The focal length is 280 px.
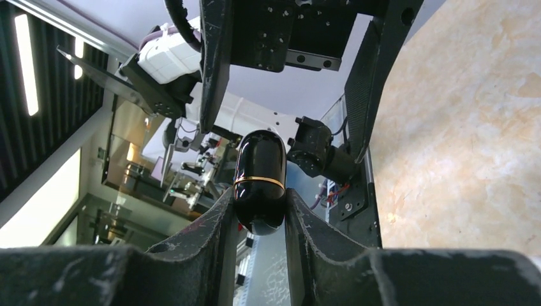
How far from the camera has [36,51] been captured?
8.804 ft

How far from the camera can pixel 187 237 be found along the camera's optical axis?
0.082m

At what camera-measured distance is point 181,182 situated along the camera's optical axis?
356.4 centimetres

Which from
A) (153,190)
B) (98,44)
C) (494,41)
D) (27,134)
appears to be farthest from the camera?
(153,190)

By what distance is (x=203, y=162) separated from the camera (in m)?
3.271

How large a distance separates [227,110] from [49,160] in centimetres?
445.4

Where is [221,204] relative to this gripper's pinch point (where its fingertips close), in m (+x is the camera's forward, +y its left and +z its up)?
(-0.036, 0.016, 0.000)

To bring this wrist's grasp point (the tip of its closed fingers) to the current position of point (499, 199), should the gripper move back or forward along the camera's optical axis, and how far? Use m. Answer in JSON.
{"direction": "forward", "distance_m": 0.131}

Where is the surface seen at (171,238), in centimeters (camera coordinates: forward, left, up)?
(8.1, 2.9, -2.5)

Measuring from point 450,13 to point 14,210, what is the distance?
177.70 inches

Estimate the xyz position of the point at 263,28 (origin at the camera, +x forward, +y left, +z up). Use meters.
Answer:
(0.184, 0.005, 0.085)

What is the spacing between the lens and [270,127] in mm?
478

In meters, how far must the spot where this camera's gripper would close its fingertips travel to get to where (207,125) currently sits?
0.048

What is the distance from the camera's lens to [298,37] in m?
0.197

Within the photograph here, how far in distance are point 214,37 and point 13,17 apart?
318.9cm

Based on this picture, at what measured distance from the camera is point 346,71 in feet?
2.418

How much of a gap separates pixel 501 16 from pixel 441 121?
168 millimetres

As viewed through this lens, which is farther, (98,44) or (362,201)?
(98,44)

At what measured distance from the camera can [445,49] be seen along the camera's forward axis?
467mm

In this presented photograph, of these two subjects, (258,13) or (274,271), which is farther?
(274,271)

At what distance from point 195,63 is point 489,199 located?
0.386 metres

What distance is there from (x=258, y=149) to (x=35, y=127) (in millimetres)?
4213

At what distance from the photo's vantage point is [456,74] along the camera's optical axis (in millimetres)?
415

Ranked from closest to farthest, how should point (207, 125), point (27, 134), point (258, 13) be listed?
1. point (207, 125)
2. point (258, 13)
3. point (27, 134)

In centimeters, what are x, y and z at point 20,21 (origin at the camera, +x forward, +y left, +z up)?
(234.2, 214.1, 113.9)

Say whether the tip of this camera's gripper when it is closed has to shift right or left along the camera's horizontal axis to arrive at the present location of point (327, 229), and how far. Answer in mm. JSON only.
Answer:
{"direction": "right", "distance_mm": 23}

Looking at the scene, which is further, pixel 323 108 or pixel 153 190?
pixel 153 190
